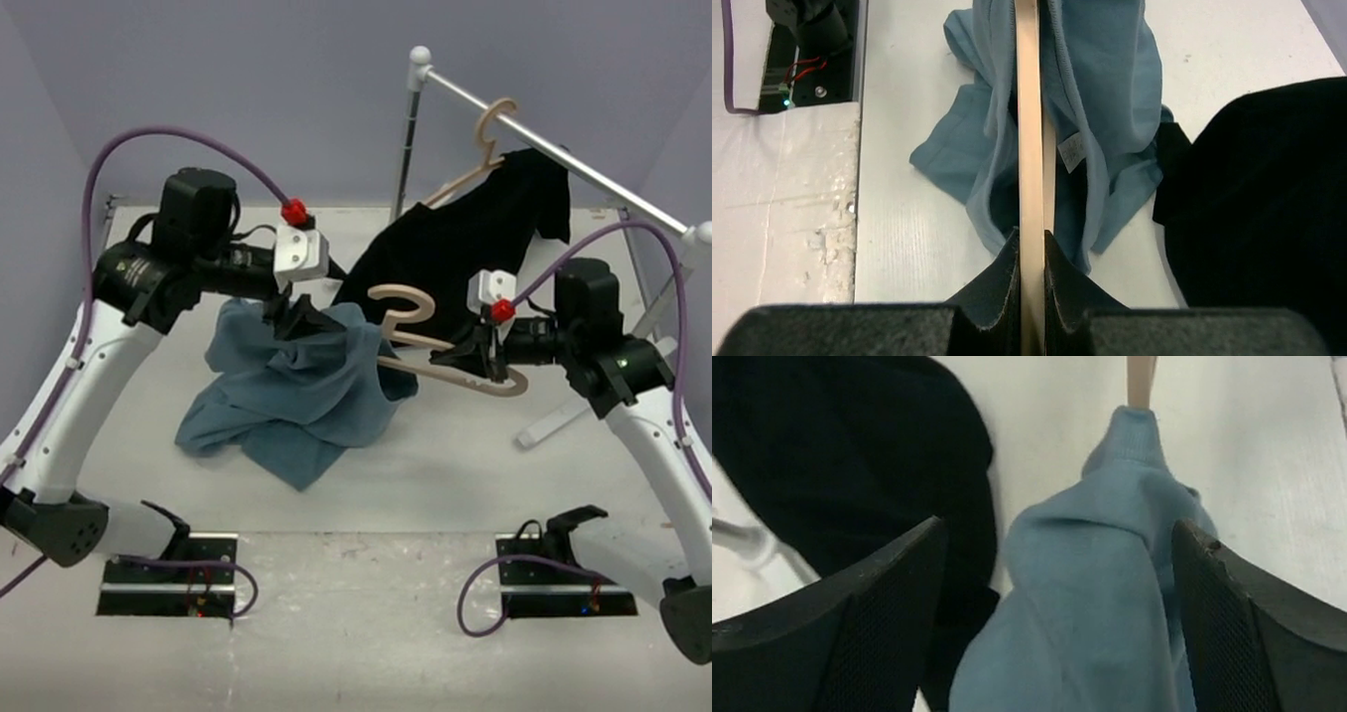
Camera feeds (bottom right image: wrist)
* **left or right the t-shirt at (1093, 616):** right
